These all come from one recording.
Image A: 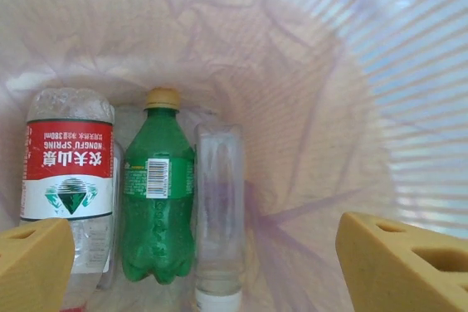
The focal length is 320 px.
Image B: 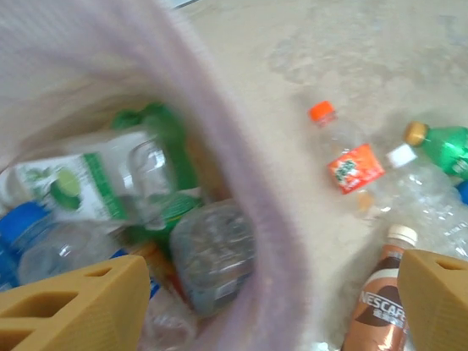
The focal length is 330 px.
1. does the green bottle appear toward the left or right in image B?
right
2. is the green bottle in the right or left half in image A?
left
